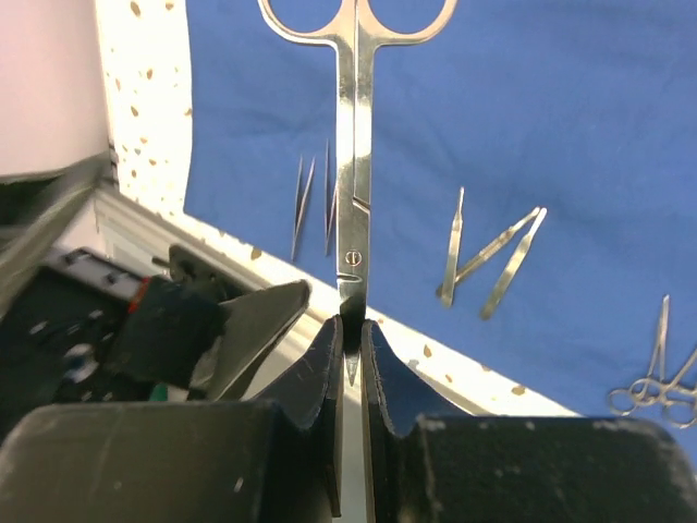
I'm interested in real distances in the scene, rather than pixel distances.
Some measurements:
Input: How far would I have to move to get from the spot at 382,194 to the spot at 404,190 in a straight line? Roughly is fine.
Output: 1 inch.
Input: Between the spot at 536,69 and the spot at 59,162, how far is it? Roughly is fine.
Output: 26 inches.
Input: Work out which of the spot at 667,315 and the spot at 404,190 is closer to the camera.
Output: The spot at 667,315.
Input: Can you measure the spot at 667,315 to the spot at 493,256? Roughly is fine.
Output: 6 inches.
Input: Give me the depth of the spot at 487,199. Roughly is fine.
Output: 15 inches.
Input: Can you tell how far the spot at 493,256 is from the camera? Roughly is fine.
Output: 15 inches.
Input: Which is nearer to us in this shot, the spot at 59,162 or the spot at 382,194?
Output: The spot at 382,194.
